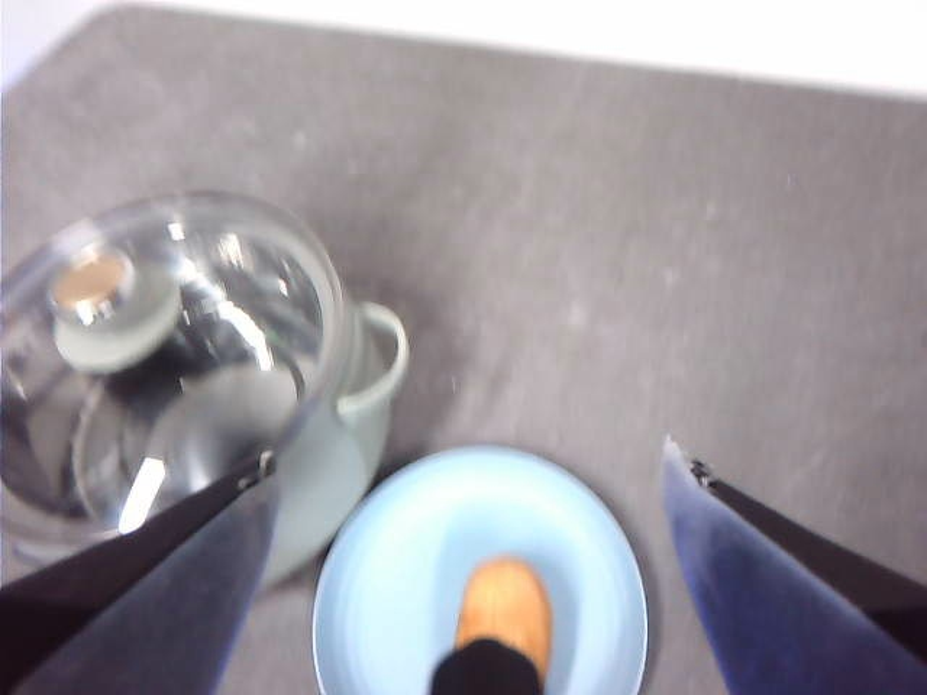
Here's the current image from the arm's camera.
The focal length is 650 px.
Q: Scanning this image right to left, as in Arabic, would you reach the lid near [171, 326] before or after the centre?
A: after
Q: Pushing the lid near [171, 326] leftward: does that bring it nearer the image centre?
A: no
